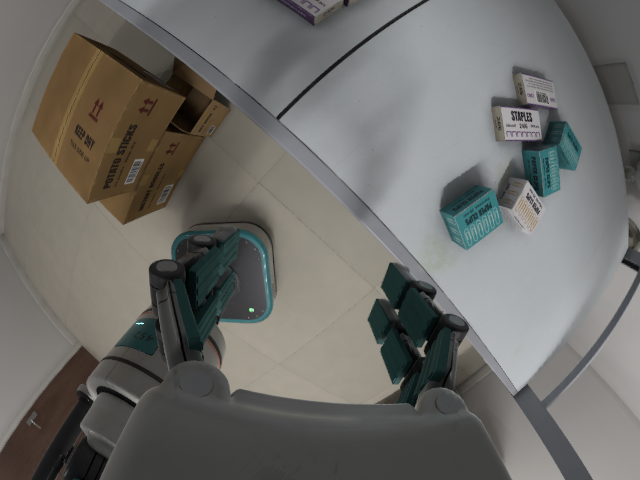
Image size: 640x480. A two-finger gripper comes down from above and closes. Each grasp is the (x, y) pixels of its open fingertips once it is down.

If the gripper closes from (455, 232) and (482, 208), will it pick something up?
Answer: No

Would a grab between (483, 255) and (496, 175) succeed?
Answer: No

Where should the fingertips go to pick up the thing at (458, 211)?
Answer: [[458, 255], [470, 170]]

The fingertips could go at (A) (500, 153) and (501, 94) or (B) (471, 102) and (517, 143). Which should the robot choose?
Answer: A

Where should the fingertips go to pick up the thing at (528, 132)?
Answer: [[500, 92], [508, 157]]

